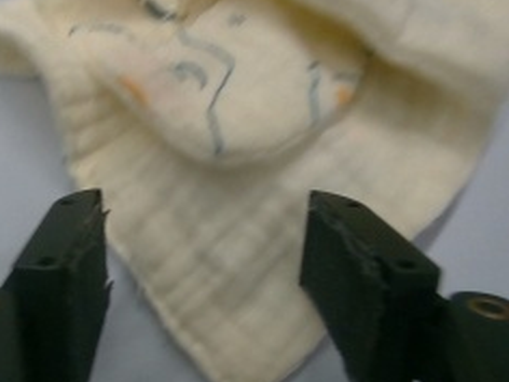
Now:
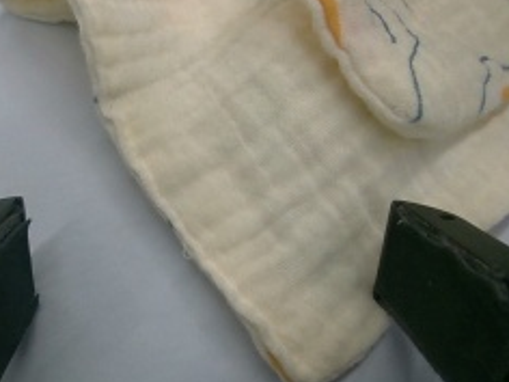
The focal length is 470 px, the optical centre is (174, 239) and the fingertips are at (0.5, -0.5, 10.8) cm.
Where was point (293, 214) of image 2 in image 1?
[223, 245]
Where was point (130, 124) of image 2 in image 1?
[91, 179]
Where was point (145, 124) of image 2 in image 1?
[103, 178]
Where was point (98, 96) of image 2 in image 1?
[67, 156]
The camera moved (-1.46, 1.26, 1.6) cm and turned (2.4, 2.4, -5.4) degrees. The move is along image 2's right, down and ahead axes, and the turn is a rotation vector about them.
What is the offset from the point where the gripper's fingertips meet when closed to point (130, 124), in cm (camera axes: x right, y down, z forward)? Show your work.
In image 1: (91, 179)
Lens distortion: small
Corrected for the turn = (91, 179) rotated by (-2.4, -2.4, 5.4) degrees = (76, 190)
Parallax in y = 190 - 124 = 66 px
Pixels from centre = 190 - 239 = -49 px
Depth = (focal length · move down - pixels from centre · move ahead) / parallax = (470 · 1.26 - (-49) · 1.6) / 66 = (592.2 - (-78.4)) / 66 = 670.6 / 66 = 10.2 cm
Right of the camera = (x - centre x) · depth / focal length = (130 - 174) · 10.2 / 470 = -1.0 cm
Down from the camera = (y - centre y) · depth / focal length = (124 - 239) · 10.2 / 470 = -2.5 cm
From the fingertips = (right, down, depth) - fingertips = (-1.0, -2.5, 10.2) - (0.5, -0.5, 10.8) = (-1.5, -2.0, -0.6) cm
Between the fingers? no
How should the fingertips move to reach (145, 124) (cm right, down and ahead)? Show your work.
In image 1: (103, 178)
Lens distortion: small
Corrected for the turn = (103, 178) rotated by (-2.4, -2.4, 5.4) degrees = (88, 190)
Parallax in y = 190 - 124 = 66 px
Pixels from centre = 190 - 239 = -49 px
Depth = (focal length · move down - pixels from centre · move ahead) / parallax = (470 · 1.26 - (-49) · 1.6) / 66 = (592.2 - (-78.4)) / 66 = 670.6 / 66 = 10.2 cm
Right of the camera = (x - centre x) · depth / focal length = (145 - 174) · 10.2 / 470 = -0.6 cm
Down from the camera = (y - centre y) · depth / focal length = (124 - 239) · 10.2 / 470 = -2.5 cm
From the fingertips = (right, down, depth) - fingertips = (-0.6, -2.5, 10.2) - (0.5, -0.5, 10.8) = (-1.1, -2.0, -0.6) cm
Between the fingers? no
